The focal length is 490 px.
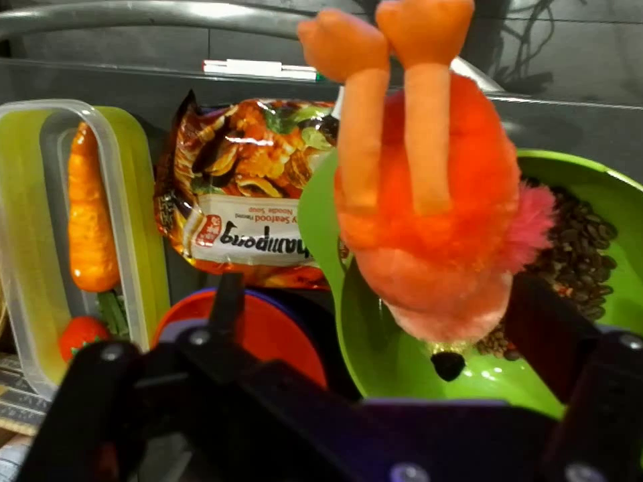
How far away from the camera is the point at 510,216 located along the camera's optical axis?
0.674ft

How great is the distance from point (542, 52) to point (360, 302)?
3.359 feet

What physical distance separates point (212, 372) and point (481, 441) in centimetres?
5.2

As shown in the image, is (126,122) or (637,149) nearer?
(637,149)

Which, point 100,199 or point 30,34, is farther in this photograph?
point 30,34

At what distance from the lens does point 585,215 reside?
12.04 inches

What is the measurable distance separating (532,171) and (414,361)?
146 mm

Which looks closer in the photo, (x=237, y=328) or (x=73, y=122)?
(x=237, y=328)

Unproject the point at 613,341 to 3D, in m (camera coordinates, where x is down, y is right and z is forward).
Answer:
(0.024, 0.069, 0.121)

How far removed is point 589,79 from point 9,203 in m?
1.146

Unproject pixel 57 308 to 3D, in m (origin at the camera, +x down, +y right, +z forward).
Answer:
(0.058, -0.226, 0.407)

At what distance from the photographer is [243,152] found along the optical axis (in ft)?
1.049

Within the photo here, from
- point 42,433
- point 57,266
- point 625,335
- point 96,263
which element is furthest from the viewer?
point 57,266

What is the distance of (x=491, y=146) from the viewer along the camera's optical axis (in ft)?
0.651

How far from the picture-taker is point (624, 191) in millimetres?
259

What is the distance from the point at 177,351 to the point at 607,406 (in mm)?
85

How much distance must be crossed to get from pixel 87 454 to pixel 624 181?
25.5cm

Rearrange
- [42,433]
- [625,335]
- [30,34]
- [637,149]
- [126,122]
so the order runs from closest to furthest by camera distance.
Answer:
[42,433] < [625,335] < [637,149] < [126,122] < [30,34]

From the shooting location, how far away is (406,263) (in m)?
0.203

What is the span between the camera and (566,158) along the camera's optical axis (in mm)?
240

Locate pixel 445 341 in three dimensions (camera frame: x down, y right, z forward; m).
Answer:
(0.051, 0.063, 0.257)

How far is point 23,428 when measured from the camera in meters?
0.378

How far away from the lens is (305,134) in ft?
1.019
